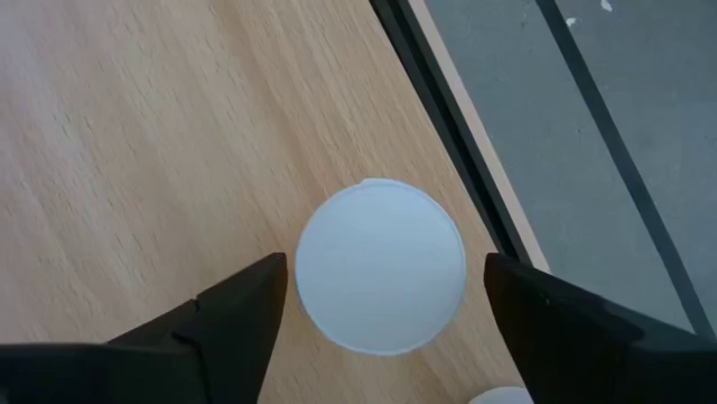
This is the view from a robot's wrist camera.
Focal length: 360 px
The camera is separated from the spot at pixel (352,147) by 0.161 metres.
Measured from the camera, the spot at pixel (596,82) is 1.214 metres away.
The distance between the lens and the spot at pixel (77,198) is 0.139 metres.
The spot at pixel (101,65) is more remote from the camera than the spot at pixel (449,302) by 0.052 metres.
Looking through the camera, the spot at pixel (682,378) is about 0.049 metres away.
